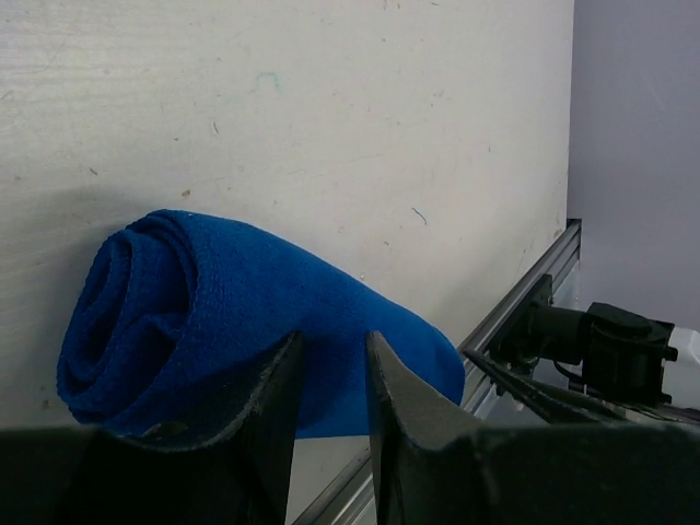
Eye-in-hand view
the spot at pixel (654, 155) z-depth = 0.616m
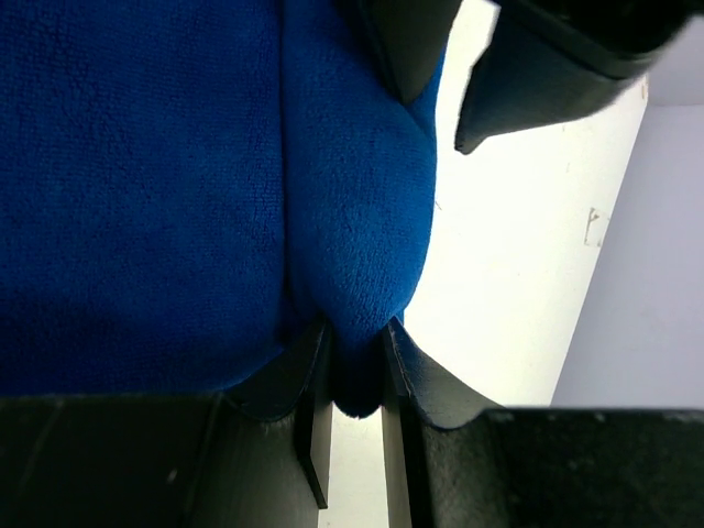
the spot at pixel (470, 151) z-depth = 0.131m
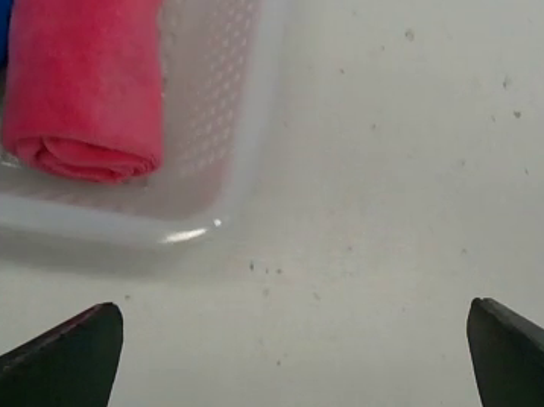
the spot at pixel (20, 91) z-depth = 0.296m
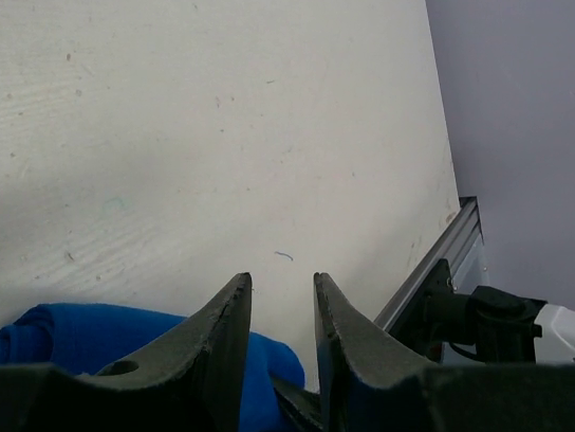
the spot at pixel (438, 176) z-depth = 0.619m
